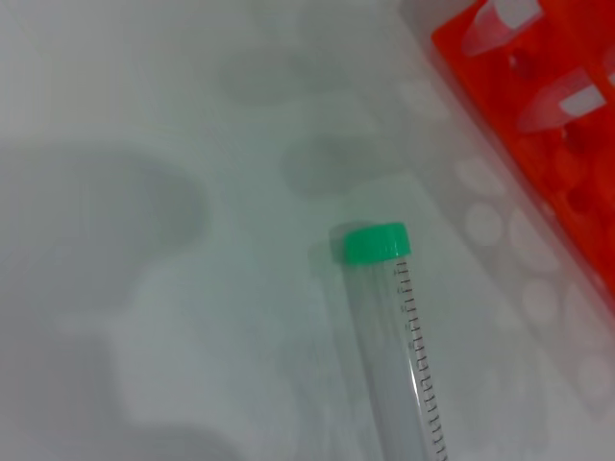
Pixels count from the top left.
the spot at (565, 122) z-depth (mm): 206
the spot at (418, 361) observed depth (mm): 200
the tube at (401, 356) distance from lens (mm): 198
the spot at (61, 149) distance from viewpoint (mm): 172
